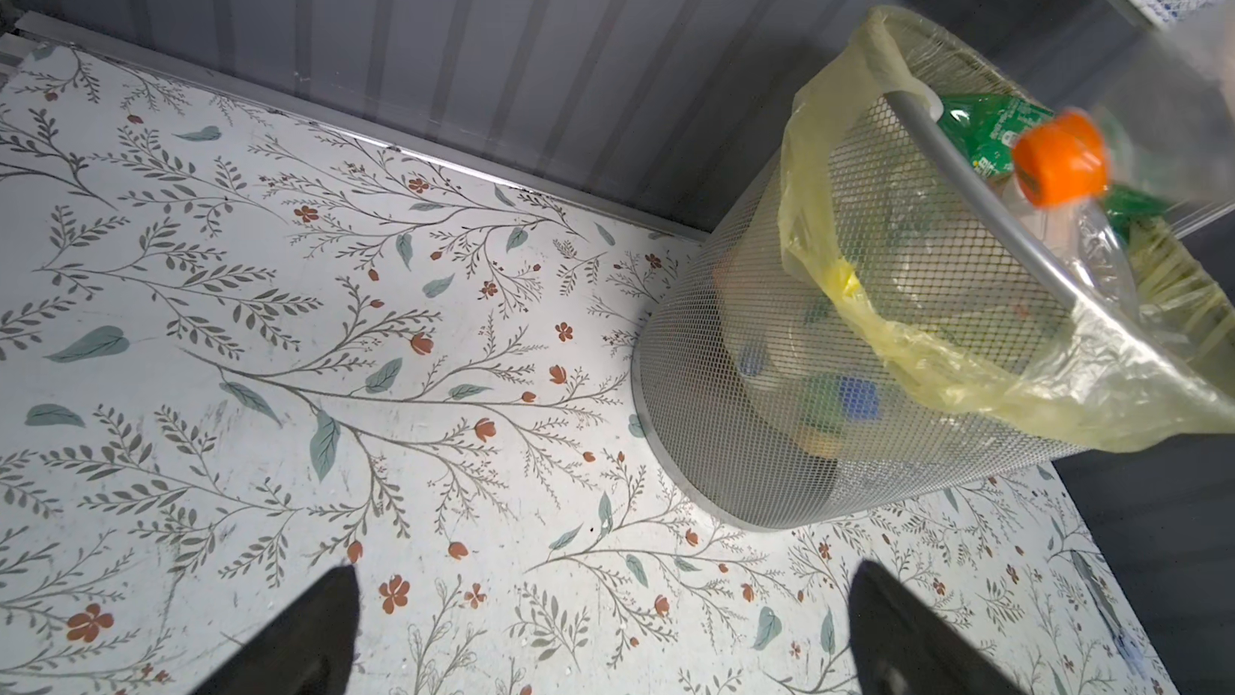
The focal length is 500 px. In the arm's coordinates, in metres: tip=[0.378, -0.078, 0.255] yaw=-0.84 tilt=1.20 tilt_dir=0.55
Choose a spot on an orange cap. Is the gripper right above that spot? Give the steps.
Orange cap: at (1057, 158)
Going straight down, the gripper lands at: (404, 691)
Gap right in the image ≈ 0.198 m
Gap up in the image ≈ 0.169 m
Image right, in the arm's axes = (cos(yaw), sin(yaw)) = (cos(-0.84), sin(-0.84)) = (0.667, -0.745)
Image up, in the arm's axes = (-sin(yaw), cos(yaw)) = (0.745, 0.667)
Move = gap right × image right + gap up × image up = 0.198 × (0.667, -0.745) + 0.169 × (0.745, 0.667) = (0.258, -0.035) m
Goal = tip + move = (0.378, -0.078) + (0.258, -0.035) = (0.636, -0.113) m
Length of the move = √(0.258² + (-0.035)²) = 0.260 m
Lined up (within 0.02 m)? 0.260 ≥ 0.02, so no
